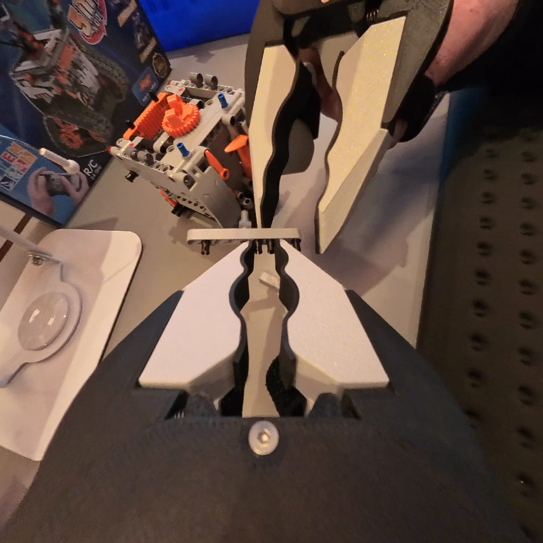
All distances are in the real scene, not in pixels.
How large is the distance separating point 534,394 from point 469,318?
1.84 inches

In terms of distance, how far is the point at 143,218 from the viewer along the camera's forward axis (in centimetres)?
29.1

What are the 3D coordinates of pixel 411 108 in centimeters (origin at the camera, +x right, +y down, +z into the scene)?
(6.9, -8.1, 12.2)

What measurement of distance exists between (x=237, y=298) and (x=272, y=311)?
0.119 meters

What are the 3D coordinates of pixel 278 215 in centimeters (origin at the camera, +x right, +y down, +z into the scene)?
(0.6, -5.7, 24.9)

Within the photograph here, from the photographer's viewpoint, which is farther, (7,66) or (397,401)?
(7,66)

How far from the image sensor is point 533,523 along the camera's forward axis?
0.403ft

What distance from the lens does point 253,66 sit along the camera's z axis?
138mm

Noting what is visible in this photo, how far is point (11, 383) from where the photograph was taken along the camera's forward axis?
0.243 m

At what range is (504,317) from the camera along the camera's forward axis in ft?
0.513

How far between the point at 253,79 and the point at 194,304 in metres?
0.134

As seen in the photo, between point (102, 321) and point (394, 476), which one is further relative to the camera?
point (102, 321)

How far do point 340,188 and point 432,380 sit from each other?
0.287 ft

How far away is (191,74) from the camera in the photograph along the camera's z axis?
189 millimetres

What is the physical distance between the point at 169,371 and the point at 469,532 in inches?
2.58

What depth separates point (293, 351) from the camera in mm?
72

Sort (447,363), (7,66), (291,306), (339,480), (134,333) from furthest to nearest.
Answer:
(7,66), (447,363), (291,306), (134,333), (339,480)

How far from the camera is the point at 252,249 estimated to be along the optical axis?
0.127 meters

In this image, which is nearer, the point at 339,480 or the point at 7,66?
the point at 339,480

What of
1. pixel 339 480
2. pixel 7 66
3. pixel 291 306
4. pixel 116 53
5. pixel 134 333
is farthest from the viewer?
pixel 116 53

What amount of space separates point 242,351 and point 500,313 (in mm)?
174

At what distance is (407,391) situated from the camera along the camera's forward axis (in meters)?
0.062

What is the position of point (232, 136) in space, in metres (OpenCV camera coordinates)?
(-0.030, -0.104, 0.186)
